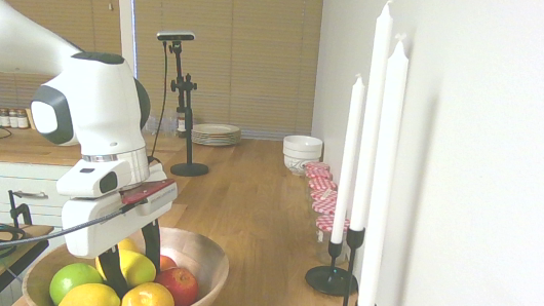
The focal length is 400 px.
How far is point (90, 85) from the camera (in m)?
0.508
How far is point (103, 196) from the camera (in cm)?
52.0
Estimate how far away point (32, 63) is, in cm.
68.6
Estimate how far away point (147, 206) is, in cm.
61.7
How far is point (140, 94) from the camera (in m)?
0.646
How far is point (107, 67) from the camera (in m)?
0.510
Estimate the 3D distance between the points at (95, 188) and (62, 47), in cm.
32.9
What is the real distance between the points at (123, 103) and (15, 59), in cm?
28.5
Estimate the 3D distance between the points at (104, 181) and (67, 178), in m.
0.050
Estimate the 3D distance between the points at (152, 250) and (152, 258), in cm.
1.5
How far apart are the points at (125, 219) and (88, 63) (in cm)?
21.4
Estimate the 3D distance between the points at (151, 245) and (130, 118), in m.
0.216
